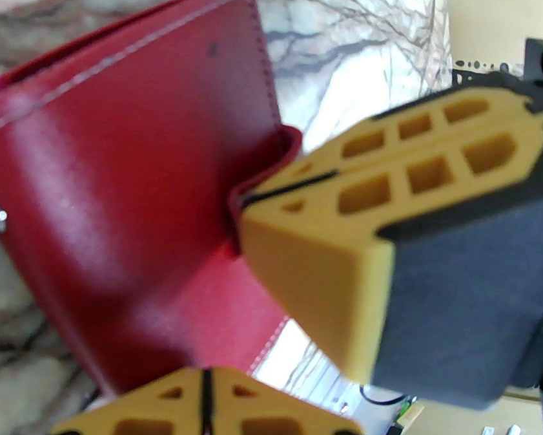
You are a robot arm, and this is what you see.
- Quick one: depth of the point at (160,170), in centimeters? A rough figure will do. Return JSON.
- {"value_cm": 8}
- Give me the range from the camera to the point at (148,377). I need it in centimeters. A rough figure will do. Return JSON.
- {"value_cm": 9}
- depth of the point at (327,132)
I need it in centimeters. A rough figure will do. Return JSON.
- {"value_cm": 17}
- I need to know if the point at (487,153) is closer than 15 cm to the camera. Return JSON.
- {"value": true}
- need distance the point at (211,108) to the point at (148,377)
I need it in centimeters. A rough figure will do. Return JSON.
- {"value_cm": 6}
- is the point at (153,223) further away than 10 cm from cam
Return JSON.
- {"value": false}
